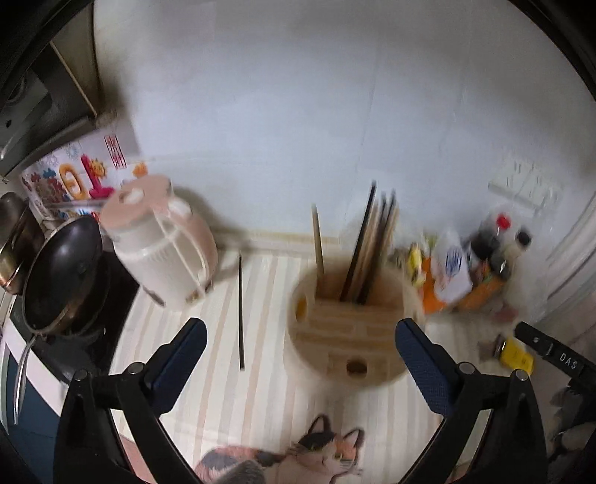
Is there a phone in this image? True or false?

false

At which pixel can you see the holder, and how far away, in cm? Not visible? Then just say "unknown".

(346, 335), 18.8 cm

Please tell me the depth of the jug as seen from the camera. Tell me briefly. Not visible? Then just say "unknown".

Estimated at 28.0 cm.

